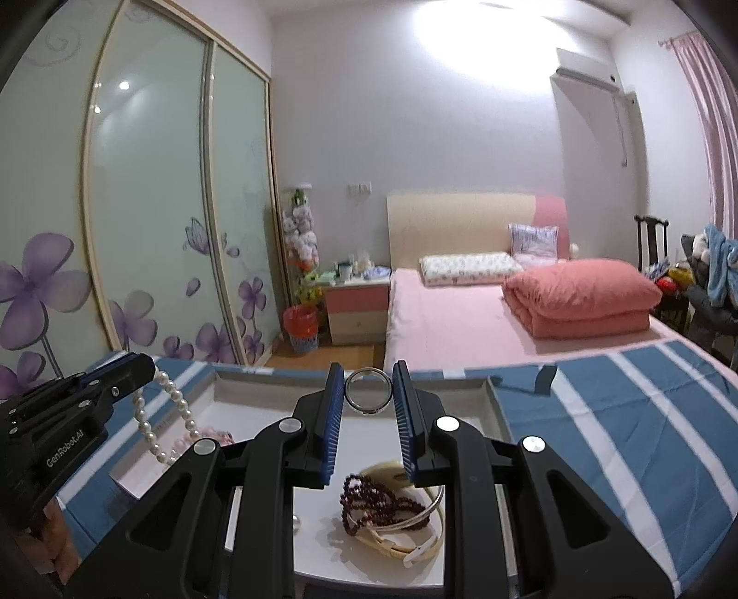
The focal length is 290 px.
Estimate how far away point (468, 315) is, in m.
1.246
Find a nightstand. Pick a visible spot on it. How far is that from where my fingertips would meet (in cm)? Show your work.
Where the fingertips would meet: at (371, 377), depth ≈ 12.9 cm
Nightstand: at (357, 304), depth ≈ 191.8 cm
Forward = object depth - fingertip depth = 191.8 - 12.9 = 178.9 cm
Right of the fingertips ≈ -7.7 cm
Down from the fingertips ≈ 0.2 cm
Straight-line distance = √(forward² + right² + down²) = √(178.9² + (-7.7)² + 0.2²) = 179.1 cm
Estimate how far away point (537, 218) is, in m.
1.839
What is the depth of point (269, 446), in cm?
6.7
